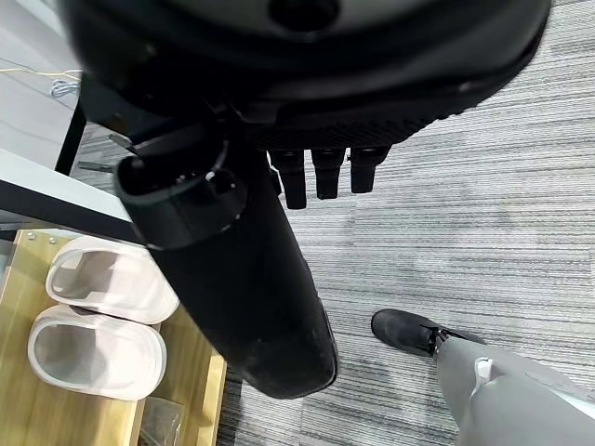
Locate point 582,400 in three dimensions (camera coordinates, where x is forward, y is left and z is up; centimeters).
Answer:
(17.7, -18.6, -11.0)

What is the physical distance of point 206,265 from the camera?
6.5 centimetres

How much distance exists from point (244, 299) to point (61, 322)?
40.2 centimetres

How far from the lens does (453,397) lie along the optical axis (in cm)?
28.8

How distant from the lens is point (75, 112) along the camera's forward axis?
119.5cm

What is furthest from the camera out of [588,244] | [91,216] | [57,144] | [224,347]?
[57,144]

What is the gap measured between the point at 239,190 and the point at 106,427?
0.447 m

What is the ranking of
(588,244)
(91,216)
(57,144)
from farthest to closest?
(57,144) > (588,244) > (91,216)

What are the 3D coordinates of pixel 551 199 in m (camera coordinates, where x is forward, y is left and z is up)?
(0.531, -0.484, 0.061)

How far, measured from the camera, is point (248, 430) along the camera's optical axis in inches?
23.67

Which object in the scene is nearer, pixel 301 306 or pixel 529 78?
pixel 301 306

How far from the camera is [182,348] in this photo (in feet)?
1.909

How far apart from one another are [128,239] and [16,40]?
1.181 m

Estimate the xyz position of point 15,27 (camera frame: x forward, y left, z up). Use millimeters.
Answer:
(938, 975, 708)

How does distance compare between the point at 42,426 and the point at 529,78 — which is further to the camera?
the point at 529,78

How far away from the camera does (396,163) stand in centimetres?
65.0

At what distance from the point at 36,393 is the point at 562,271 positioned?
880 mm

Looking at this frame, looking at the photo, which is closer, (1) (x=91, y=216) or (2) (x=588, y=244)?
(1) (x=91, y=216)

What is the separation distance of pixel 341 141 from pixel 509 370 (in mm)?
275

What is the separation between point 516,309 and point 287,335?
1.953 ft

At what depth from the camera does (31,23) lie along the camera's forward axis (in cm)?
97.7

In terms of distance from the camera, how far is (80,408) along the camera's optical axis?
37.5 cm

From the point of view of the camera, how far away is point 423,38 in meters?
0.045
